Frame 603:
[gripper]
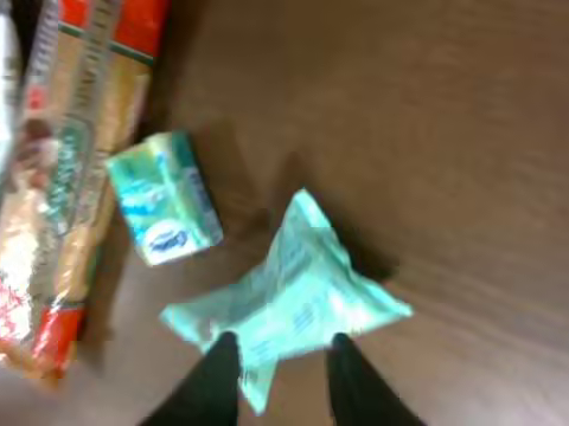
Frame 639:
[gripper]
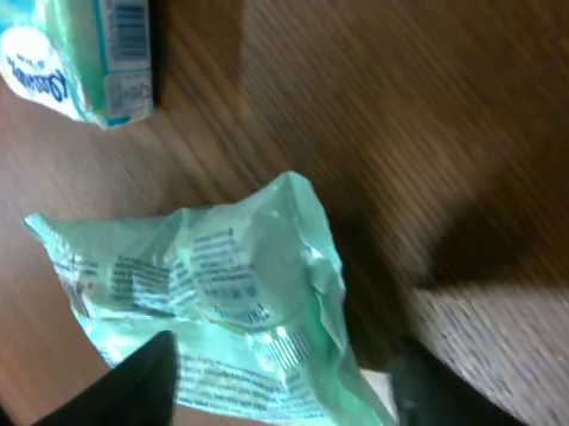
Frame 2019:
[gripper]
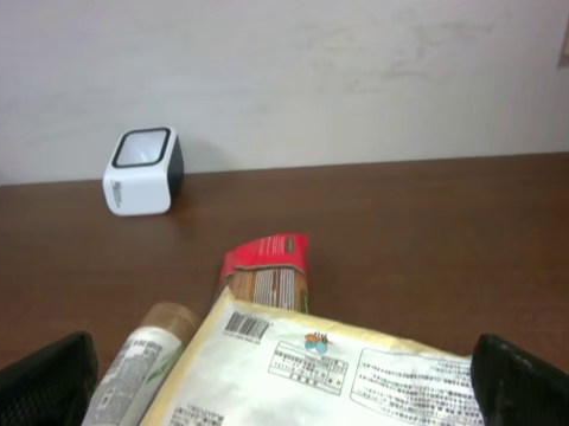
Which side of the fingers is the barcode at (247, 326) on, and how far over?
Left: 0.9 inches.

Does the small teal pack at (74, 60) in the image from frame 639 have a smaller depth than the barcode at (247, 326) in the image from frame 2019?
Yep.

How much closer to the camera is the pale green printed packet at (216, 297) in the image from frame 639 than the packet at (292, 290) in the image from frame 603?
4.0 inches.

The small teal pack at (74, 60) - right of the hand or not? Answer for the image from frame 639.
Nope.

